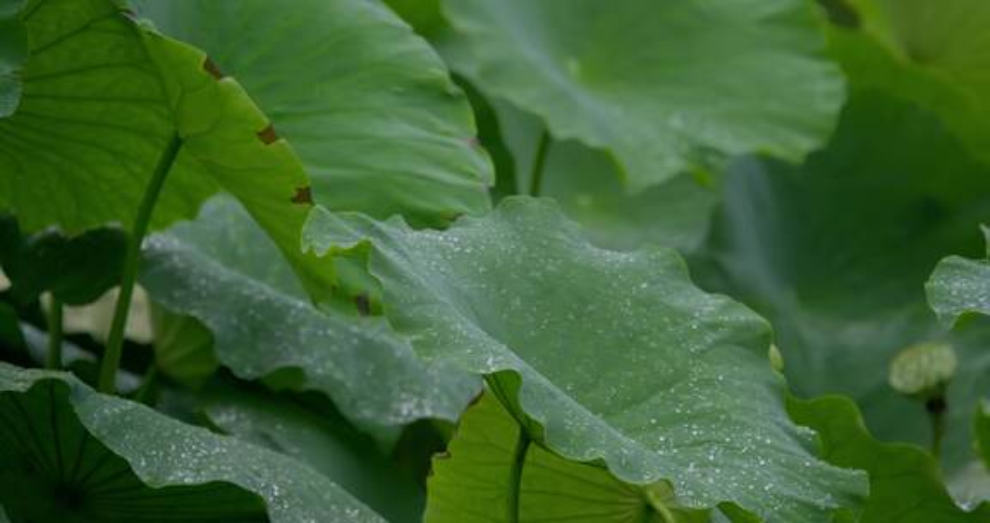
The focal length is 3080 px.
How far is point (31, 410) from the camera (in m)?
2.438
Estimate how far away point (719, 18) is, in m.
3.466
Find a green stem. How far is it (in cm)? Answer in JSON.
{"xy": [131, 267], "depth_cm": 257.6}
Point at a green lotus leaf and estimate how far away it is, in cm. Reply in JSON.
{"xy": [291, 326], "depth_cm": 287.8}
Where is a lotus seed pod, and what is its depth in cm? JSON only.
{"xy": [923, 370], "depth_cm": 280.8}
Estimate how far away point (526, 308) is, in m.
2.411
